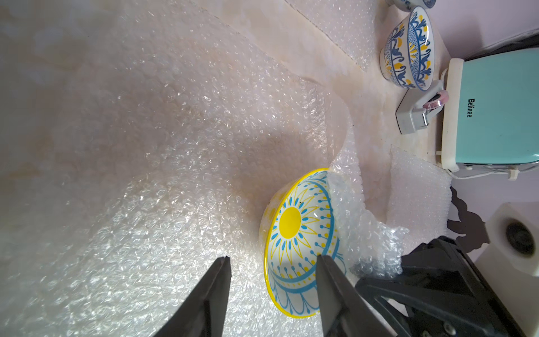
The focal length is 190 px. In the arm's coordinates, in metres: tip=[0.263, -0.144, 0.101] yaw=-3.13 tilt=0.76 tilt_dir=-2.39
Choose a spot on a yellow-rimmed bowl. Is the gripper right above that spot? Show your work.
Yellow-rimmed bowl: pixel (298, 230)
Where the gripper would land: (214, 226)
Error right in the image ~ 0.084 m
Error up in the image ~ -0.015 m
Image right, in the arm's axes = (cos(yaw), sin(yaw)) = (cos(-3.13), sin(-3.13)) = (-1.000, -0.012)
Image up, in the arm's axes = (-sin(yaw), cos(yaw)) = (0.012, -1.000)
Move = error right * image right + error up * image up = 0.084 * (-1.000, -0.012) + (-0.015) * (0.012, -1.000) = (-0.084, 0.014) m
New position = tip + move = (0.263, -0.144) + (-0.084, 0.014) = (0.179, -0.130) m
Distance to move = sqrt((-0.084)**2 + 0.014**2) = 0.085 m
Lined up (within 0.02 m)? 0.085 >= 0.02, so no
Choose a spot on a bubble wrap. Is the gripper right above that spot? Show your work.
Bubble wrap: pixel (345, 18)
Where the gripper would land: (214, 226)
Error right in the image ~ 0.181 m
Error up in the image ~ 0.243 m
Image right, in the arm's axes = (cos(yaw), sin(yaw)) = (cos(-3.13), sin(-3.13)) = (-1.000, -0.012)
Image up, in the arm's axes = (-sin(yaw), cos(yaw)) = (0.012, -1.000)
Move = error right * image right + error up * image up = 0.181 * (-1.000, -0.012) + 0.243 * (0.012, -1.000) = (-0.178, -0.245) m
New position = tip + move = (0.263, -0.144) + (-0.178, -0.245) = (0.085, -0.389) m
Distance to move = sqrt((-0.178)**2 + (-0.245)**2) = 0.303 m
Lined up (within 0.02 m)? 0.303 >= 0.02, so no
